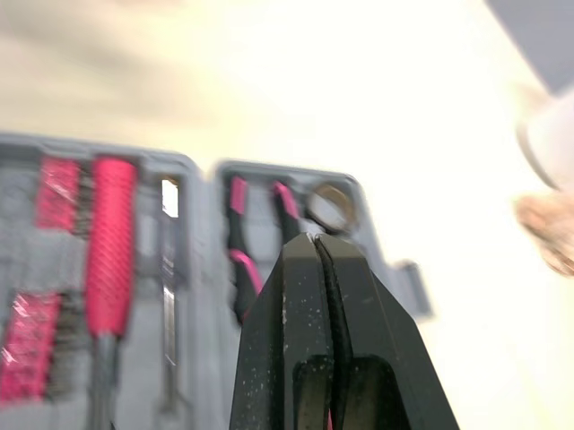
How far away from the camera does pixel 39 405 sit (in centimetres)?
14.4

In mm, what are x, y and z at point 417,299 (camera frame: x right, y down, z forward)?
(86, 54, 232)

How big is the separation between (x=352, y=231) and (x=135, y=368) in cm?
16.7

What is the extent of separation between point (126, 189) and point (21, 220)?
55mm

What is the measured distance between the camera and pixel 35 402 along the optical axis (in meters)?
0.144

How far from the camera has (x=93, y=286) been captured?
17.3 cm

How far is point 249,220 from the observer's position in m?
0.238

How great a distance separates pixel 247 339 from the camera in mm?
62

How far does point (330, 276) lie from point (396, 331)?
1.7cm

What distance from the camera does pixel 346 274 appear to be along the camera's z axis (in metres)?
0.071

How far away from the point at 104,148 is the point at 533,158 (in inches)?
19.77

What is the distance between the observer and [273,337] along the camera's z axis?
0.061 metres

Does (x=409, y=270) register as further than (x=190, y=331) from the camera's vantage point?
Yes

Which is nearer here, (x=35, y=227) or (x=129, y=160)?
(x=35, y=227)

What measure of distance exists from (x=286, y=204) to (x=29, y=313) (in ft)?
0.506

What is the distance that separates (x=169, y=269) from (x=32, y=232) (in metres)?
0.069

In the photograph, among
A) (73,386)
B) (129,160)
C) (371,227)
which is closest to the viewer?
(73,386)

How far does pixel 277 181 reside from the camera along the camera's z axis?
25.6cm

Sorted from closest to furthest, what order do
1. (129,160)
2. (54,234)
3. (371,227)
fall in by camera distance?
(54,234), (129,160), (371,227)

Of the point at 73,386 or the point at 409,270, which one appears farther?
the point at 409,270

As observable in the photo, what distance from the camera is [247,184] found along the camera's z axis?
25.0 cm

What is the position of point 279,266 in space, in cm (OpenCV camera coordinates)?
(-0.2, 1.0, 7.4)

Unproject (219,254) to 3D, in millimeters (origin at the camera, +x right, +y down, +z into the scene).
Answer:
(-40, 22, 206)
